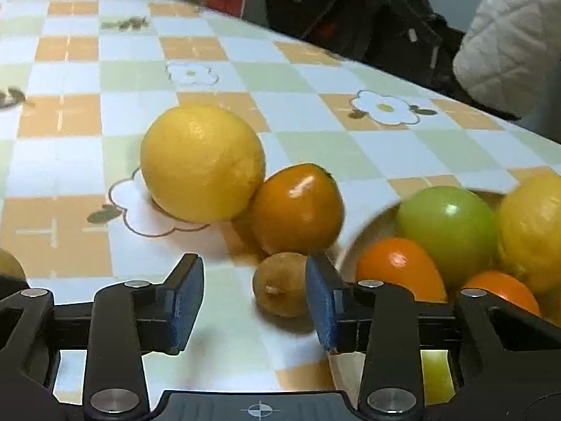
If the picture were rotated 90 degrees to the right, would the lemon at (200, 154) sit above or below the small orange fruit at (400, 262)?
above
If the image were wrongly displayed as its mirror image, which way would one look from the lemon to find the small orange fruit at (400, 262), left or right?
left
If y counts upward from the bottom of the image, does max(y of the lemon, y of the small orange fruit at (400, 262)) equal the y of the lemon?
yes
